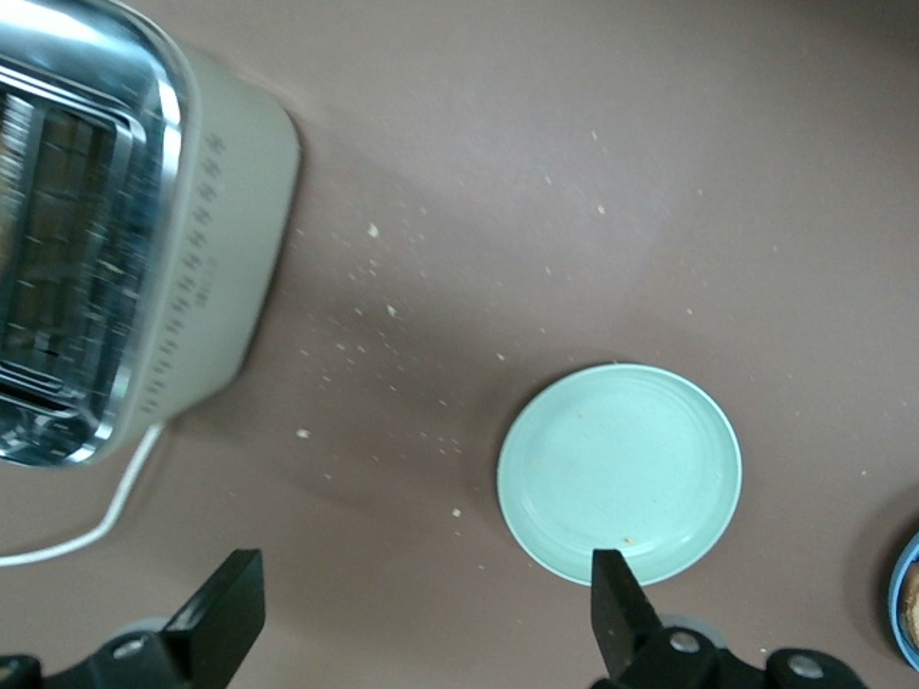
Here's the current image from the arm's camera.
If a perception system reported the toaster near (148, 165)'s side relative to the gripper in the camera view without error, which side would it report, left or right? Left
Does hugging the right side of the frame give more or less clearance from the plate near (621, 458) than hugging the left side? Less
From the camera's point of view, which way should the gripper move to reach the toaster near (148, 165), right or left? Left
